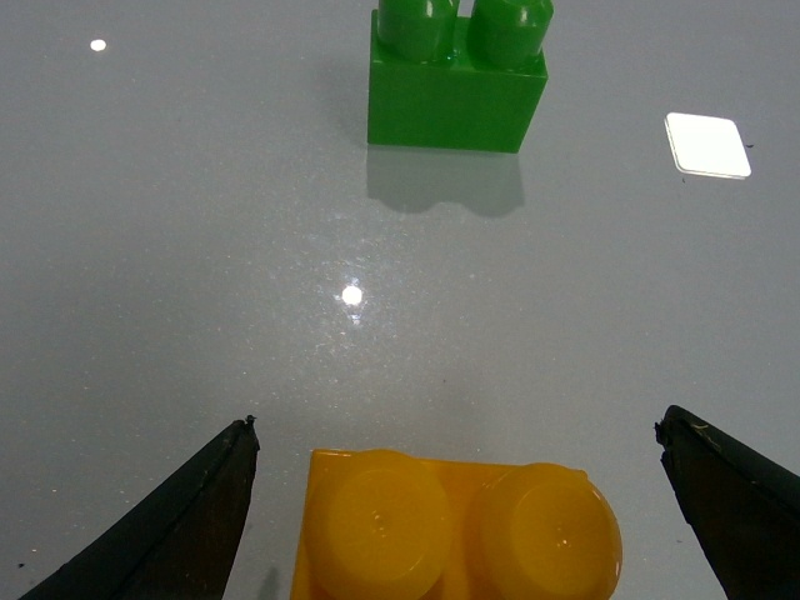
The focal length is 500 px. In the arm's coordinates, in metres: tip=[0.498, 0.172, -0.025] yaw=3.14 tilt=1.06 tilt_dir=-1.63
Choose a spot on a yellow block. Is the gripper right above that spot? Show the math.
Yellow block: pixel (456, 526)
Spot straight below the gripper: (405, 474)
Error right in the image ≈ 0.002 m
Error up in the image ≈ -0.021 m
Image right, in the arm's axes = (cos(yaw), sin(yaw)) = (cos(3.14), sin(3.14)) = (-1.000, 0.002)
Image up, in the arm's axes = (-sin(yaw), cos(yaw)) = (-0.002, -1.000)
Move = error right × image right + error up × image up = 0.002 × (-1.000, 0.002) + (-0.021) × (-0.002, -1.000) = (-0.002, 0.021) m
Goal = tip + move = (0.498, 0.172) + (-0.002, 0.021) = (0.496, 0.193) m
Distance to move = √((-0.002)² + 0.021²) = 0.021 m
Lined up (within 0.02 m)? 0.021 ≥ 0.02, so no
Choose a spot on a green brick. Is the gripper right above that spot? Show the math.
Green brick: pixel (456, 75)
Spot straight below the gripper: (405, 474)
Error right in the image ≈ 0.011 m
Error up in the image ≈ 0.125 m
Image right, in the arm's axes = (cos(yaw), sin(yaw)) = (cos(3.14), sin(3.14)) = (-1.000, 0.002)
Image up, in the arm's axes = (-sin(yaw), cos(yaw)) = (-0.002, -1.000)
Move = error right × image right + error up × image up = 0.011 × (-1.000, 0.002) + 0.125 × (-0.002, -1.000) = (-0.011, -0.125) m
Goal = tip + move = (0.498, 0.172) + (-0.011, -0.125) = (0.487, 0.047) m
Distance to move = √((-0.011)² + (-0.125)²) = 0.125 m
Lined up (within 0.02 m)? 0.125 ≥ 0.02, so no
